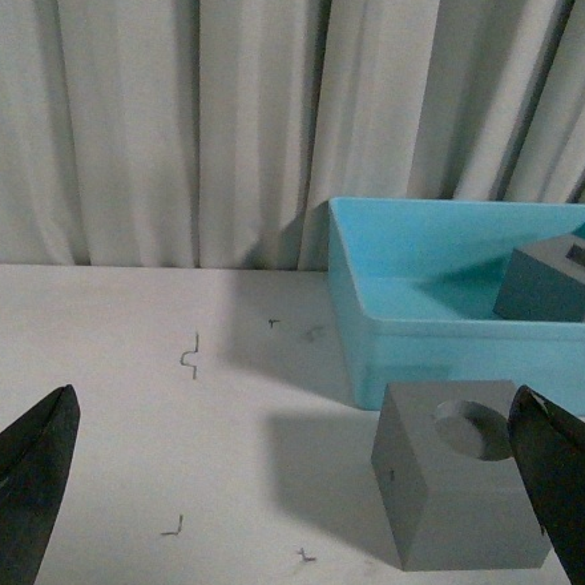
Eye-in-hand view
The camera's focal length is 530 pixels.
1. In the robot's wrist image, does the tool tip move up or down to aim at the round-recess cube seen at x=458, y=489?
down
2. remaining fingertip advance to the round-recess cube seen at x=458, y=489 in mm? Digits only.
119
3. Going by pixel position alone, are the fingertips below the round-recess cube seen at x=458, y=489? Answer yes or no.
no
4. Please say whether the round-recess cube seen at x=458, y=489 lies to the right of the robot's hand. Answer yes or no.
yes
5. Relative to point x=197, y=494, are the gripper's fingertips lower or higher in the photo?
higher
